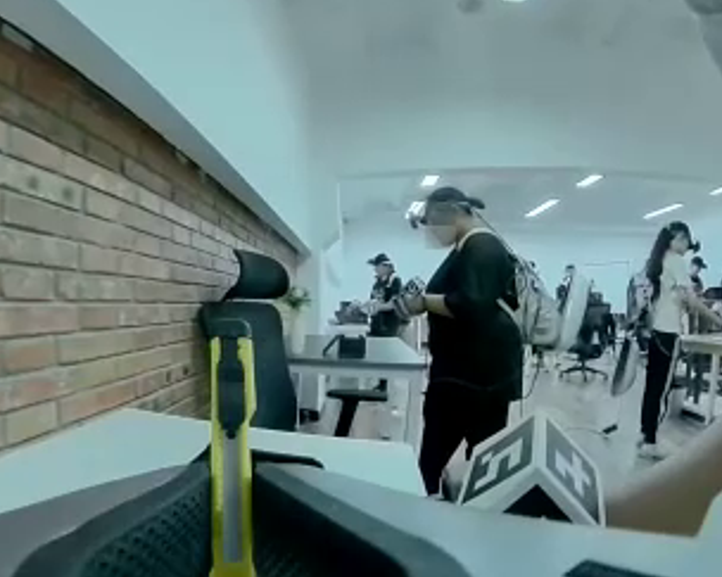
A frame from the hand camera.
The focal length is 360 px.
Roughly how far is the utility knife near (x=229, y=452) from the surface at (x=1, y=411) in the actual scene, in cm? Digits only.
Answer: 57.0
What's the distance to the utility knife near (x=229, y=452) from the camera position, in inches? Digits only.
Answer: 3.9
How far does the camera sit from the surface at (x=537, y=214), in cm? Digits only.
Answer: 472.8
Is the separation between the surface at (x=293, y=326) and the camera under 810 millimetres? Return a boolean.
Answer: False
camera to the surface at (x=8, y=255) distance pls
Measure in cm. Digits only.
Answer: 37.1
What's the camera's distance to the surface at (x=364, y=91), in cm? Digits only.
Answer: 324.8
